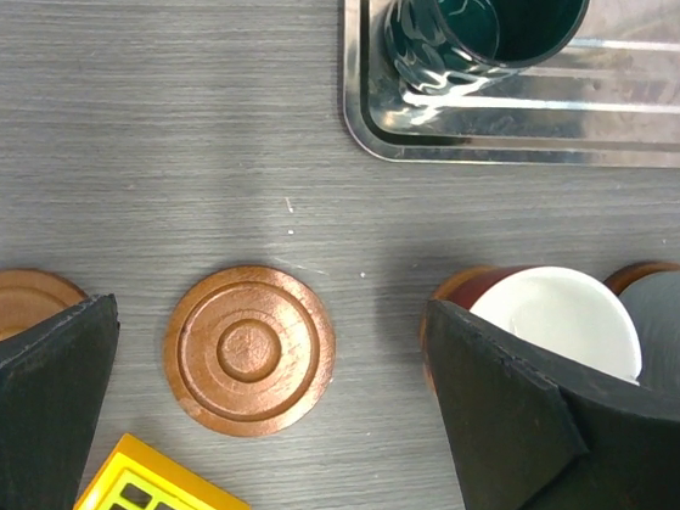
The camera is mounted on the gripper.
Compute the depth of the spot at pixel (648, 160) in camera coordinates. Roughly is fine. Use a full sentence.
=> By my estimate, the spot at pixel (648, 160) is 391 millimeters from the camera.
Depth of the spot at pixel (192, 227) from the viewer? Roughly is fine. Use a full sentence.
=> From where the picture was taken, the spot at pixel (192, 227) is about 327 millimeters away.
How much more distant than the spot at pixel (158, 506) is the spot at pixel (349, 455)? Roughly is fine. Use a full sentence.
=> The extra depth of the spot at pixel (349, 455) over the spot at pixel (158, 506) is 60 millimeters.
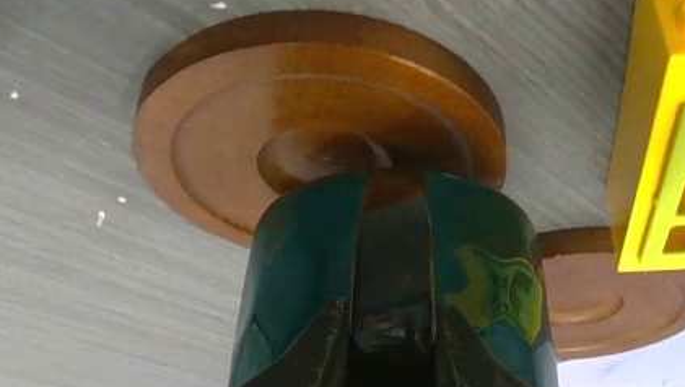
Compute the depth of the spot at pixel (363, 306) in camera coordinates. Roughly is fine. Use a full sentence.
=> By my estimate, the spot at pixel (363, 306) is 133 millimeters from the camera.
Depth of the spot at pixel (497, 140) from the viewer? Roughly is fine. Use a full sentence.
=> From where the picture was taken, the spot at pixel (497, 140) is about 194 millimeters away.
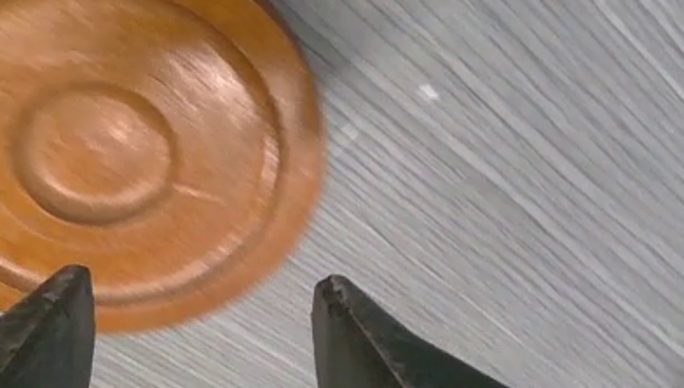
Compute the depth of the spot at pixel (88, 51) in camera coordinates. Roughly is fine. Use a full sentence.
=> By my estimate, the spot at pixel (88, 51) is 159 millimeters from the camera.
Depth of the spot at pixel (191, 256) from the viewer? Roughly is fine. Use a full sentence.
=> From where the picture was taken, the spot at pixel (191, 256) is about 194 millimeters away.
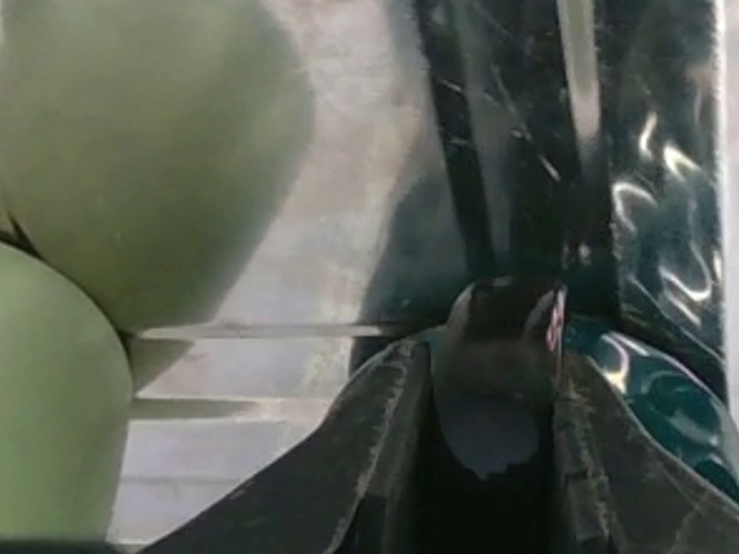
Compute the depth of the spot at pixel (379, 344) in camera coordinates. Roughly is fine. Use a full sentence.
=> By my estimate, the spot at pixel (379, 344) is 206 millimeters from the camera.
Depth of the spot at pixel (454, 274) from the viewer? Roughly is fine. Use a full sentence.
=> From where the picture was taken, the spot at pixel (454, 274) is about 190 millimeters away.
